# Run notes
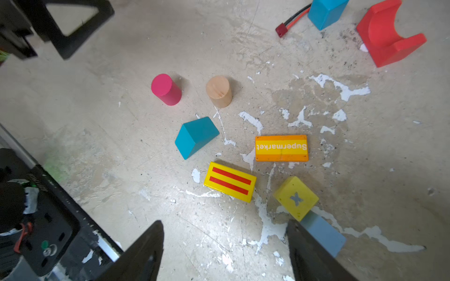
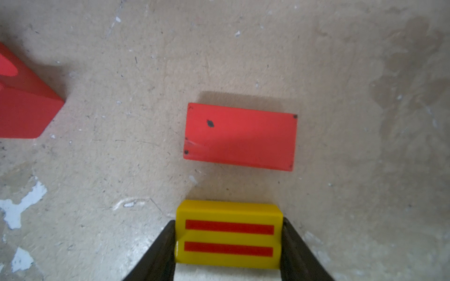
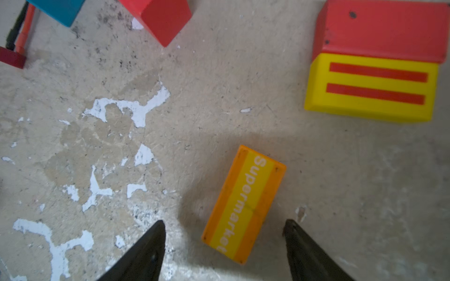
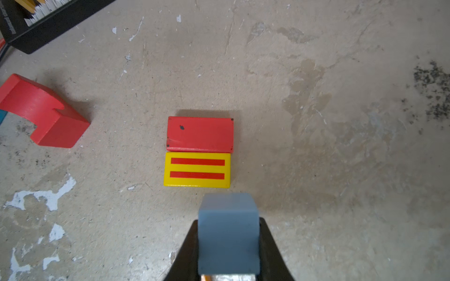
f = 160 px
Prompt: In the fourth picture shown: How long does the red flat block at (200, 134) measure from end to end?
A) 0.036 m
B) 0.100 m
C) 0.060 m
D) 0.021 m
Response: C

